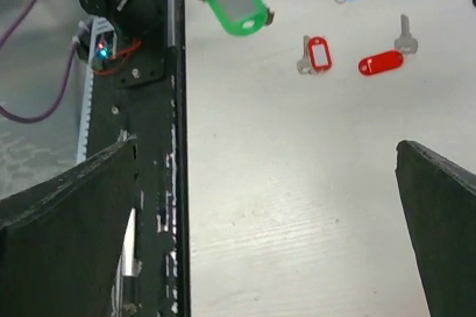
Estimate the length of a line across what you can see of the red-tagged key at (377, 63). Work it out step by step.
Actual span ≈ 4.8 cm
Edge pixels: (360, 69), (403, 56)
Span in pixels = √((403 - 360)² + (69 - 56)²) = 45 px
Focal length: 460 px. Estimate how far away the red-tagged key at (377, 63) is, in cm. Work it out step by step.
Depth = focal length · actual span / span in pixels = 460 · 4.8 / 45 = 49.1 cm
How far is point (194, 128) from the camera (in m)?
0.522
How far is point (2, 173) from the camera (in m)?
0.559
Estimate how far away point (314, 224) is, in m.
0.434
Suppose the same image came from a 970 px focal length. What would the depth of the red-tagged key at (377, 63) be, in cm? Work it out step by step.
Depth = focal length · actual span / span in pixels = 970 · 4.8 / 45 = 103.5 cm
